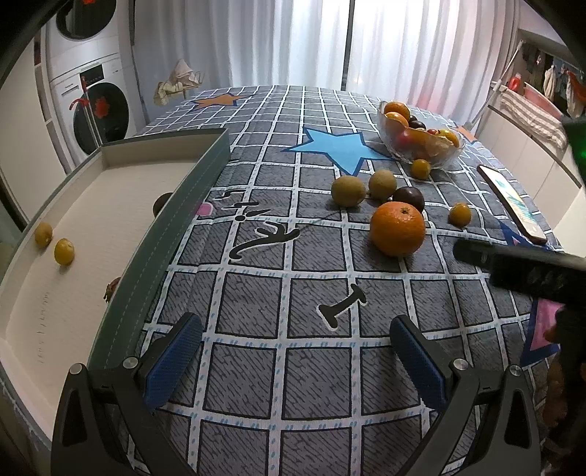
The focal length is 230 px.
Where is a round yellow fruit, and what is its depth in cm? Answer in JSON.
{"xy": [348, 190], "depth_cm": 16.3}
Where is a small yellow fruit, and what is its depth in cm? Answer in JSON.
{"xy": [420, 167], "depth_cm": 20.8}
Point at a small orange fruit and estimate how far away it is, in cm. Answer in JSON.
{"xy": [397, 225], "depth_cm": 12.7}
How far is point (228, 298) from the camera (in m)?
0.122
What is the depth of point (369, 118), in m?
0.341
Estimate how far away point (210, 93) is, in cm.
45.7
